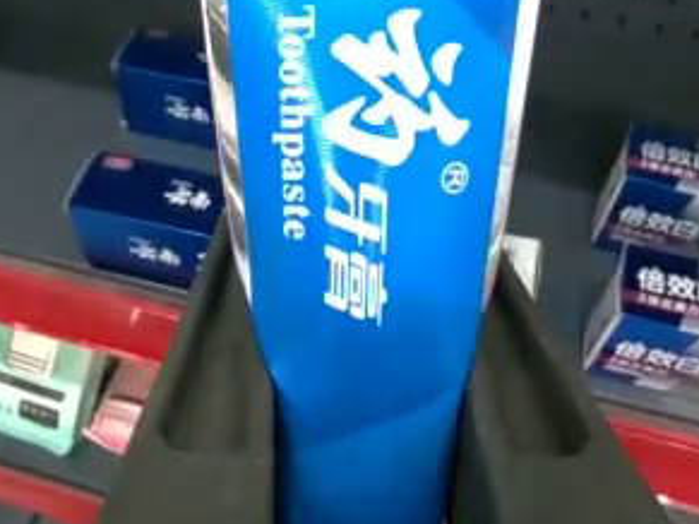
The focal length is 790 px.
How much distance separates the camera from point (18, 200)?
17.88 inches

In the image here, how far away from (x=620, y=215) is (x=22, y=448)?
63.0 centimetres

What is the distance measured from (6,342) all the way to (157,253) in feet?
1.55

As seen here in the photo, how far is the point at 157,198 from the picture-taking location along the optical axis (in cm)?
38.6

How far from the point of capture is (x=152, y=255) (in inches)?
15.66

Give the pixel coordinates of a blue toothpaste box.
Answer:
(361,99)

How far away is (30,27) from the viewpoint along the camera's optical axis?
555mm

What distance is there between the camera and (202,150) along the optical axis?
18.91 inches

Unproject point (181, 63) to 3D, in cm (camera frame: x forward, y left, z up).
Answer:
(44.9, 9.8, 11.4)

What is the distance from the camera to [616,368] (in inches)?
15.52

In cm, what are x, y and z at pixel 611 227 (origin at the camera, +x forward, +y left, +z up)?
(44.0, -13.8, 1.8)

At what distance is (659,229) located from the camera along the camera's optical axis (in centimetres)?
43.0

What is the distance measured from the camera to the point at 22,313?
1.419 feet
